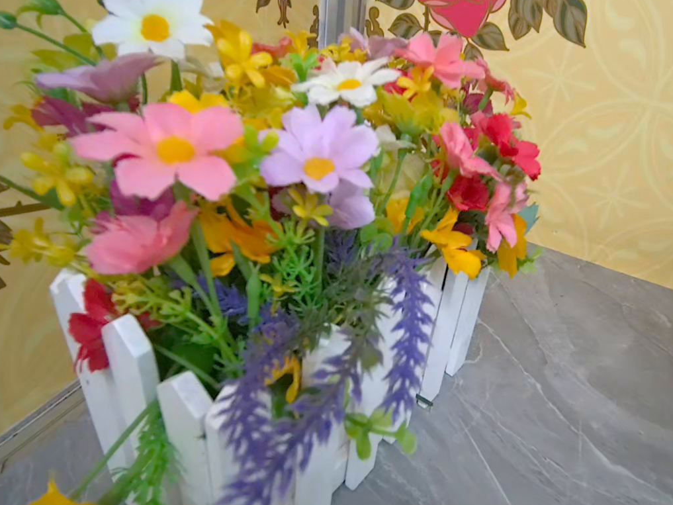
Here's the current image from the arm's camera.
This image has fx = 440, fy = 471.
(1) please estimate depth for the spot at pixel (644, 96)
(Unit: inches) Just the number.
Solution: 15.9
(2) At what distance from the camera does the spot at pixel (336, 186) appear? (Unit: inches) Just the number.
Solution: 5.3
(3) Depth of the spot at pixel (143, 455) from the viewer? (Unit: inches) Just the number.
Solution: 5.5
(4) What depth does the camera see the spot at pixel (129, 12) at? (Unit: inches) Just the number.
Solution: 5.8
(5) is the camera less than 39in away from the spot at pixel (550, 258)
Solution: Yes.
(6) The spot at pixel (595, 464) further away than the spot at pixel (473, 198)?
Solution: Yes.
